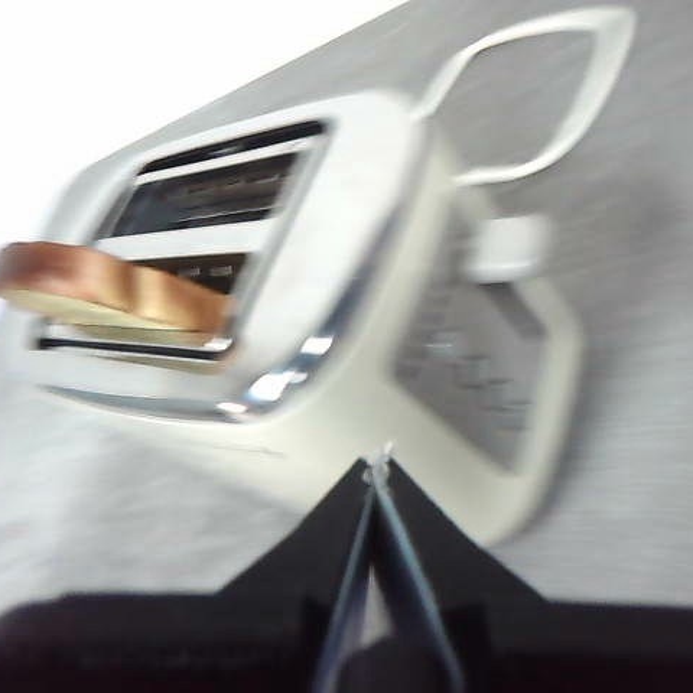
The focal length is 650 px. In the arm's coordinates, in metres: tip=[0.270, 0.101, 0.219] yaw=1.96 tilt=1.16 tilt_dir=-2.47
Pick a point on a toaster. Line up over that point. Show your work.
Toaster: at (399, 318)
Going straight down, the gripper lands at: (652, 690)
Gap right in the picture ≈ -0.022 m
Gap up in the picture ≈ 0.088 m
Picture right, in the arm's axes = (cos(yaw), sin(yaw)) = (cos(1.96), sin(1.96)) = (-0.379, 0.925)
Picture up, in the arm's axes = (-sin(yaw), cos(yaw)) = (-0.925, -0.379)
Move = gap right * picture right + gap up * picture up = -0.022 * (-0.379, 0.925) + 0.088 * (-0.925, -0.379) = (-0.073, -0.054) m
Goal = tip + move = (0.270, 0.101) + (-0.073, -0.054) = (0.197, 0.047) m
Length of the move = sqrt((-0.073)^2 + (-0.054)^2) = 0.091 m
Lined up before moving (within 0.02 m)? 0.091 >= 0.02, so no
